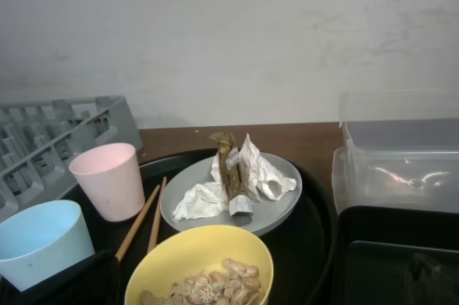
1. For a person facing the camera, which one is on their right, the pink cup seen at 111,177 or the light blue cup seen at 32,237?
The light blue cup
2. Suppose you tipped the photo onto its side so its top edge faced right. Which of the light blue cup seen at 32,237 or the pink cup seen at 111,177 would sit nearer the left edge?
The light blue cup
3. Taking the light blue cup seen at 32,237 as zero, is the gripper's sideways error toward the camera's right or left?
Right
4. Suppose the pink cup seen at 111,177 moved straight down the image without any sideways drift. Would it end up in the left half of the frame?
Yes
